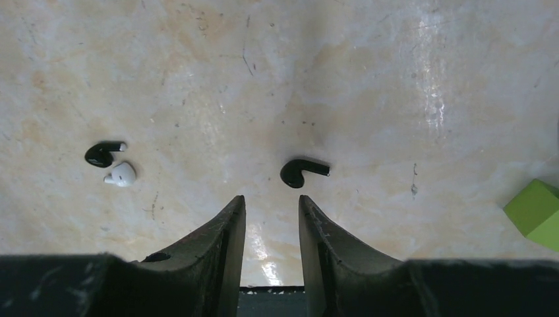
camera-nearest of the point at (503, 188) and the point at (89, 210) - The point at (503, 188)
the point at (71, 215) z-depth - 261 mm
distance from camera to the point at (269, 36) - 154 mm
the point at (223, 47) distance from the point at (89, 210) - 197 mm
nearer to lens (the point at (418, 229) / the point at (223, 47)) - The point at (223, 47)
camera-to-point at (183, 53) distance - 168 mm
